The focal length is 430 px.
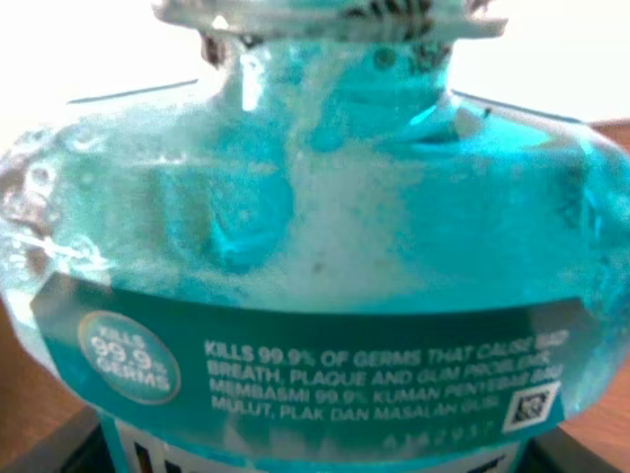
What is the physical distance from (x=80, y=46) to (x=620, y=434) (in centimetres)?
32.7

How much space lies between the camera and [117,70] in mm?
255

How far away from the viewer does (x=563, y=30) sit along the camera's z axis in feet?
0.581

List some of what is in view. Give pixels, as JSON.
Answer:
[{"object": "teal label", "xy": [311, 375]}, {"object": "small square code", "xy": [530, 406]}, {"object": "bottle", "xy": [311, 224]}]

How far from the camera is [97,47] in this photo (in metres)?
0.235

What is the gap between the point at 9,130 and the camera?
1.231 feet

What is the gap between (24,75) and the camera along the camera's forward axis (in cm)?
27.6

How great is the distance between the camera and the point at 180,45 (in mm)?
224

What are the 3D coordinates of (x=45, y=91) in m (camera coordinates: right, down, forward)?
(-0.189, -0.102, 0.293)

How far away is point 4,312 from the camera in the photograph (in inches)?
18.06

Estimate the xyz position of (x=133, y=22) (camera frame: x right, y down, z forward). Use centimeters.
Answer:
(-9.1, -10.7, 20.9)

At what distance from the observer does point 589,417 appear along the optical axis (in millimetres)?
186
